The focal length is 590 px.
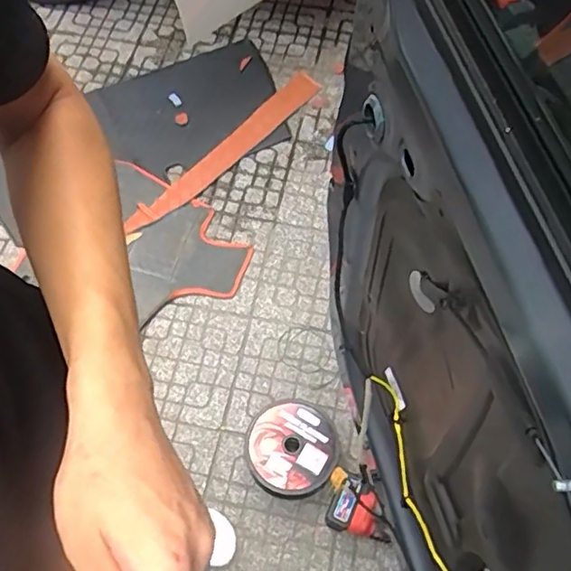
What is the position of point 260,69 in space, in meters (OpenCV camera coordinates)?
(-0.086, -0.749, 2.037)

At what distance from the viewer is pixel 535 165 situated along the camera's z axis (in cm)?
39.1

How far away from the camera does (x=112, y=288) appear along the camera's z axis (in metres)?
0.337

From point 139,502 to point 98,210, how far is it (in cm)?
18.6

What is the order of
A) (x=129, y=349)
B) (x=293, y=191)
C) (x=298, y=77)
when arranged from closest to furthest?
1. (x=129, y=349)
2. (x=293, y=191)
3. (x=298, y=77)

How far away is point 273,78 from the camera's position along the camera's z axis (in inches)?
79.68

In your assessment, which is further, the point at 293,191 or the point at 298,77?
the point at 298,77

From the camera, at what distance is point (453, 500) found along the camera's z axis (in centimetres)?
71.8

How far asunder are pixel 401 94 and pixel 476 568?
1.759ft

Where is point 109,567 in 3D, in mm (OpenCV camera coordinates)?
(-78, 126, 262)

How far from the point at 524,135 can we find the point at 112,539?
0.349 m

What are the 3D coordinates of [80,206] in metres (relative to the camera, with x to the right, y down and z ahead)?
(-0.124, -0.048, 0.358)

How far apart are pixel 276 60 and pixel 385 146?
1561 millimetres

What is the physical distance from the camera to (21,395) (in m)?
0.347

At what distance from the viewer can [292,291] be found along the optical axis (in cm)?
159.8

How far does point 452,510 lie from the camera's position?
721 mm

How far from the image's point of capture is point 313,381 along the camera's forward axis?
58.78 inches

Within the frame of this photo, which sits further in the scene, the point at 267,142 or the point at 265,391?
the point at 267,142

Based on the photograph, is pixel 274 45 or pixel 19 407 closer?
pixel 19 407

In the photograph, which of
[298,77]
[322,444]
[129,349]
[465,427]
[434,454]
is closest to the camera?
[129,349]

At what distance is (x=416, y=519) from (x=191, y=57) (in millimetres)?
1745

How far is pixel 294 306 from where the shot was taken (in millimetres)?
1586

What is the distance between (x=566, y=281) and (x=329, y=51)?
1.892 m
